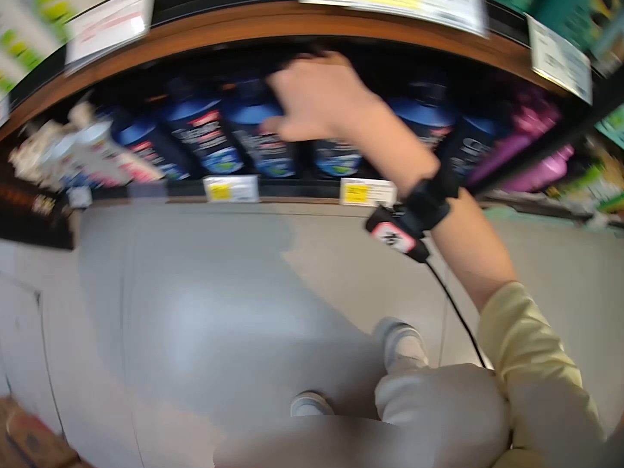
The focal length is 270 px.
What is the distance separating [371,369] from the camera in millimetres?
499

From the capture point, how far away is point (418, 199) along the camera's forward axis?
203 millimetres

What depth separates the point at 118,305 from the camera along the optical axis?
1.780 feet

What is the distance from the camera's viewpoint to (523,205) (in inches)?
16.25

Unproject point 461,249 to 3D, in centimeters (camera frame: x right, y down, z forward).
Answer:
(12.7, 1.3, 19.7)

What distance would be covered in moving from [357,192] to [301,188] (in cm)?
12.0

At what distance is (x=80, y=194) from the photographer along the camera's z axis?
455 millimetres

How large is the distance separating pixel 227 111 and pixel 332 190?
0.27 metres

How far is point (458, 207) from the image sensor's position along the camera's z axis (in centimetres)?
18.9

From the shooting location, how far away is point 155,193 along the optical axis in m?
0.46

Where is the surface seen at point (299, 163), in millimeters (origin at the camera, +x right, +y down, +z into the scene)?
(-21, -122, 449)

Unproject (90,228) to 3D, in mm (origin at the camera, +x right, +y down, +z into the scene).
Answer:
(-629, -20, 558)

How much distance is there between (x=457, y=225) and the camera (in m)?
0.19

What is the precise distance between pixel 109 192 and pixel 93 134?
0.28 m

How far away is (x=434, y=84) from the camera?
0.23m
